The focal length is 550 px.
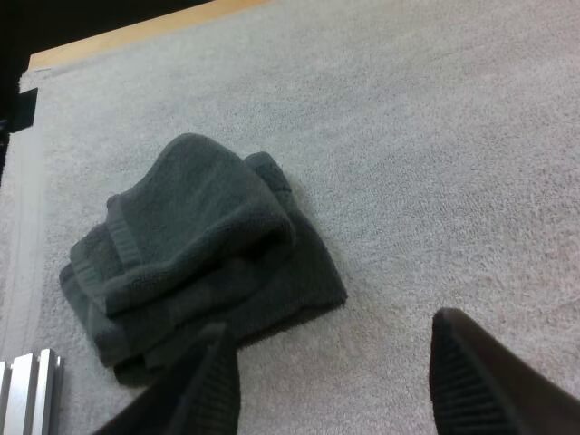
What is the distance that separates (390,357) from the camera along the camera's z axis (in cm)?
31.3

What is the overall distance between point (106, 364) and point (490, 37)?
395 millimetres

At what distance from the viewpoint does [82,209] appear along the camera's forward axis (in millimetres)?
446

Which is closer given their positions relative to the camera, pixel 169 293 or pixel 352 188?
pixel 169 293

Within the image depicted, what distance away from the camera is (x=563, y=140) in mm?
388

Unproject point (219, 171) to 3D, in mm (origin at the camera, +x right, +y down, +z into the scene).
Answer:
(-54, -37, 368)

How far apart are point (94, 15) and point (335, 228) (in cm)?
46.8

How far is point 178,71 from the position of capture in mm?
542

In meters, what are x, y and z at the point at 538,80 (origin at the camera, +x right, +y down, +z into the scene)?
(0.183, -0.114, 0.430)

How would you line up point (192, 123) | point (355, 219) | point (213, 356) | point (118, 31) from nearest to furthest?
point (213, 356) < point (355, 219) < point (192, 123) < point (118, 31)

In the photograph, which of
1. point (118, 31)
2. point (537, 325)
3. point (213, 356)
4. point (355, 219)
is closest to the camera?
point (213, 356)

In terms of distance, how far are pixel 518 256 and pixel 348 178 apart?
13.1 cm

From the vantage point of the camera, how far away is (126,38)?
60.3 cm

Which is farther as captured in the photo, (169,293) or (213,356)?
(169,293)

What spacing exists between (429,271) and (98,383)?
0.215 meters

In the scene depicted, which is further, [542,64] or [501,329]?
[542,64]

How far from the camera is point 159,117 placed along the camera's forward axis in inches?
19.75

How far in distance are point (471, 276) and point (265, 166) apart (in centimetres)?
15.7

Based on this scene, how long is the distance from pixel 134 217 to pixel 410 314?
194 millimetres

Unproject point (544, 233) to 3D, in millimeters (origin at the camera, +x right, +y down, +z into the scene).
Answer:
(150, 4, 344)

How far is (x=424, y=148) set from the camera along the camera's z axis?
0.411m

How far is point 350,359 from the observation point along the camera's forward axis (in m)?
0.317

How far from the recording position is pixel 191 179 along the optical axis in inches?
14.84
